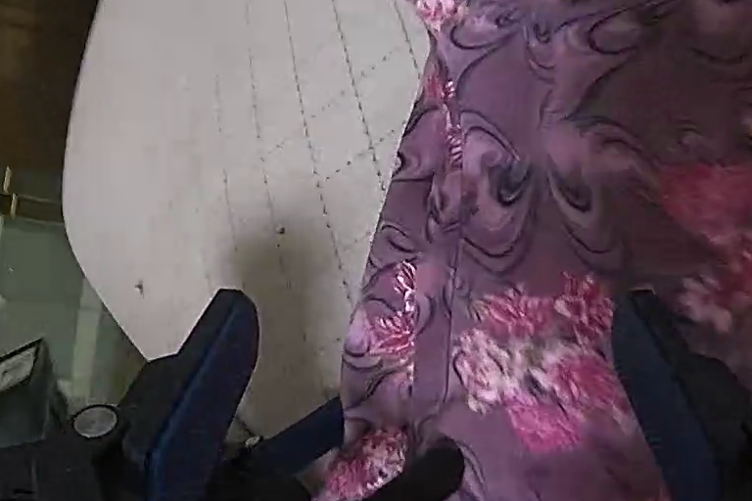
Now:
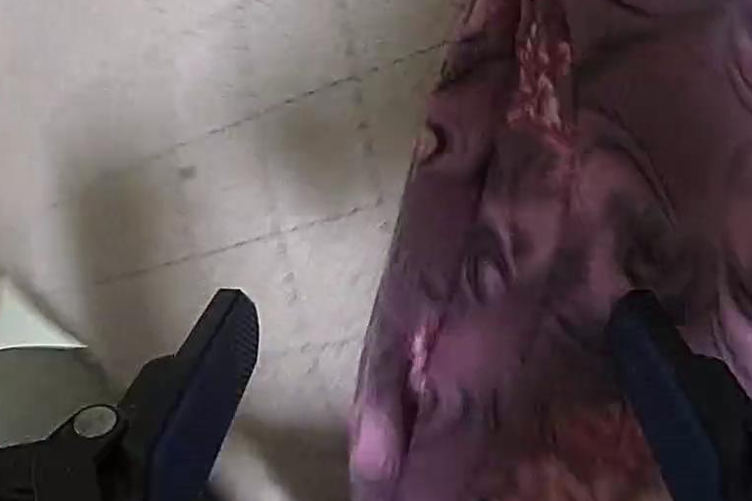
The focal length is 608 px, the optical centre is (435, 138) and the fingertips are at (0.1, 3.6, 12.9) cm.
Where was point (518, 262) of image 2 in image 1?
[443, 211]
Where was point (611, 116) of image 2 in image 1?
[474, 112]
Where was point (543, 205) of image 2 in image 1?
[452, 176]
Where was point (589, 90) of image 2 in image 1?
[462, 102]
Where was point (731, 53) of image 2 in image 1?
[528, 51]
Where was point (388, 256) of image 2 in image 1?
[376, 231]
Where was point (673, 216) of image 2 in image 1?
[517, 157]
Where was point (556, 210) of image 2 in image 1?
[458, 176]
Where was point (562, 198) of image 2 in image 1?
[459, 167]
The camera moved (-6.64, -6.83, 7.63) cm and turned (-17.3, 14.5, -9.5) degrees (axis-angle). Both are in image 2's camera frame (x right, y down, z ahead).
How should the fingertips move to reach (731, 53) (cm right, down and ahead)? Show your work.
Match in image 1: (528, 51)
Lens distortion: too large to triangulate
Depth ~ 11.3 cm
Right of the camera ~ 6.1 cm
Down from the camera ~ -1.7 cm
From the fingertips = (right, down, depth) - fingertips = (6.1, -1.7, 11.3) - (0.1, 3.6, 12.9) = (6.0, -5.3, -1.6) cm
Is that point where the fingertips would close? no
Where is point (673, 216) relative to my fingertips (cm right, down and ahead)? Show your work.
Match in image 1: (517, 157)
Lens distortion: large, but it mostly cancels out here
Corrected for the turn = (517, 157) rotated by (17.3, -14.5, 9.5) degrees = (373, -30)
Disparity in x = 373 - 673 = -300 px
Pixels from centre = 373 - 435 = -62 px
Depth = (focal length * move right - pixels from centre * move ahead) / disparity = (608 * (-6.64) - (-62) * 7.63) / (-300) = (-4037.12 - (-473.06)) / (-300) = -3564.06 / (-300) = 11.9 cm
Right of the camera ~ 4.9 cm
Down from the camera ~ 1.6 cm
From the fingertips = (right, down, depth) - fingertips = (4.9, 1.6, 11.9) - (0.1, 3.6, 12.9) = (4.8, -2.0, -1.0) cm
Is that point where the fingertips would close? no
